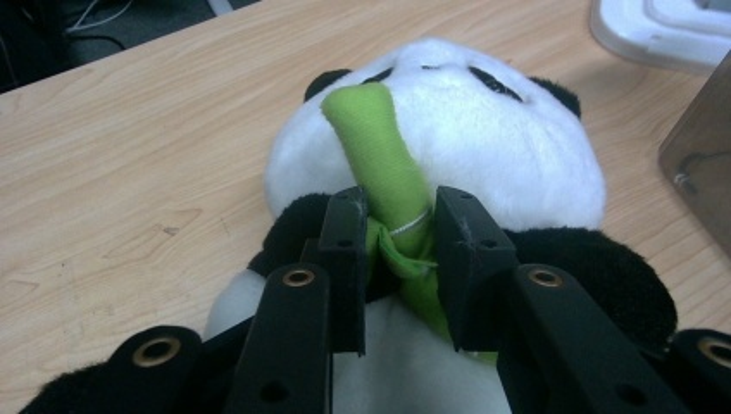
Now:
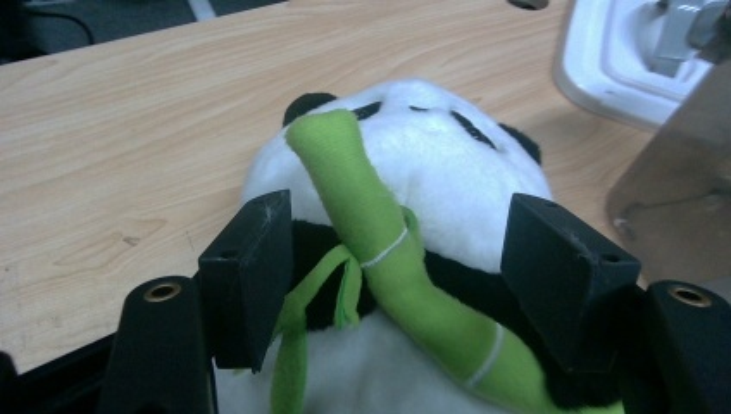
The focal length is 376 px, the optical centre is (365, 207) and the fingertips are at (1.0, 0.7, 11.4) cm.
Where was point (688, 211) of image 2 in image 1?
out of view
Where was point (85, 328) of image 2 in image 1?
[134, 315]
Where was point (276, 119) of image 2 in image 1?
[301, 102]
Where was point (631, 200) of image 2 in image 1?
[687, 152]
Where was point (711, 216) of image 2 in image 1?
out of view
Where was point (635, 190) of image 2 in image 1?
[691, 141]
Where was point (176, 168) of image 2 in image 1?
[207, 158]
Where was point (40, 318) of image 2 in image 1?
[95, 307]
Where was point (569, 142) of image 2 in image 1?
[613, 96]
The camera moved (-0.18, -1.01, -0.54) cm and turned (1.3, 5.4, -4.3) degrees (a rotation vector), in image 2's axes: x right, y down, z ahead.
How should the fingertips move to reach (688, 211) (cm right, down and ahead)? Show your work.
In image 1: out of view, so can't triangulate
Estimated depth ≈ 19.3 cm
Right of the camera ≈ 16.8 cm
Down from the camera ≈ 0.2 cm
From the fingertips = (right, down, depth) - fingertips = (16.8, 0.2, 19.3) - (1.0, 0.7, 11.4) = (15.8, -0.5, 7.9) cm
Between the fingers? no
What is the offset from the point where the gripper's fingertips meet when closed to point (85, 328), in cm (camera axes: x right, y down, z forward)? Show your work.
In image 1: (134, 315)
Lens distortion: small
Without the rotation = (134, 315) rotated by (-1.3, -5.4, 4.3) degrees = (72, 312)
Shift in y = 312 - 328 = -16 px
Pixels from centre = 312 - 207 = 105 px
Depth = (focal length * move down - pixels from centre * move ahead) / shift = (376 * (-1.01) - 105 * (-0.54)) / (-16) = (-379.76 - (-56.7)) / (-16) = -323.06 / (-16) = 20.2 cm
Right of the camera ≈ -15.3 cm
Down from the camera ≈ 6.6 cm
From the fingertips = (right, down, depth) - fingertips = (-15.3, 6.6, 20.2) - (1.0, 0.7, 11.4) = (-16.3, 5.9, 8.8) cm
Between the fingers? no
